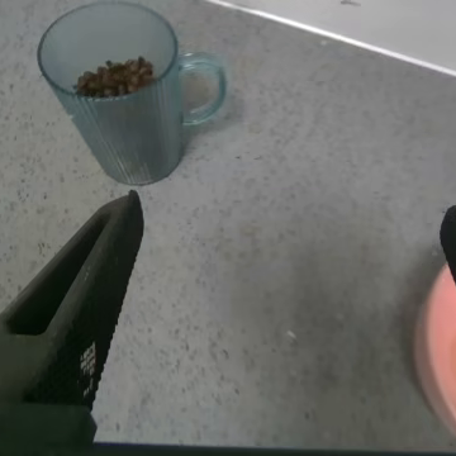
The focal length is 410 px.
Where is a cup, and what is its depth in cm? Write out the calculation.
Position in the image: (131, 124)
Endpoints: (82, 135), (169, 23)
Apparent size = √((169 − 82)² + (135 − 23)²) = 142 px
Real size ≈ 9.3 cm
Depth = focal length × real size ÷ apparent size = 410 × 9.3 ÷ 142 = 26.9 cm
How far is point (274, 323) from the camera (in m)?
0.30
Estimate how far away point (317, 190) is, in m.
0.35
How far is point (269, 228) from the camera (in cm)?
32.9
